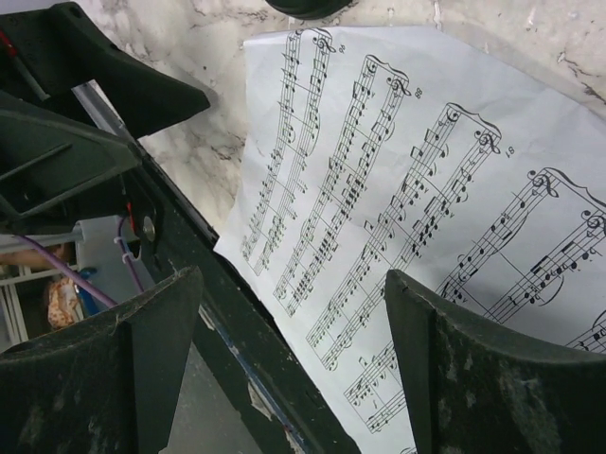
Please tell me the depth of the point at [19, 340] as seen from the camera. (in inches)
81 inches.

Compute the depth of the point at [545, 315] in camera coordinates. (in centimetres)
14 centimetres.

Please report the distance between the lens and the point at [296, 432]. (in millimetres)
284 millimetres.

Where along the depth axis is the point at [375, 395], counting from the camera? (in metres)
0.21 metres.

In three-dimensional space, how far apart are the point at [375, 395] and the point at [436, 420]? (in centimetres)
13 centimetres.

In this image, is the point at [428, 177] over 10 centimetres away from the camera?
Yes.

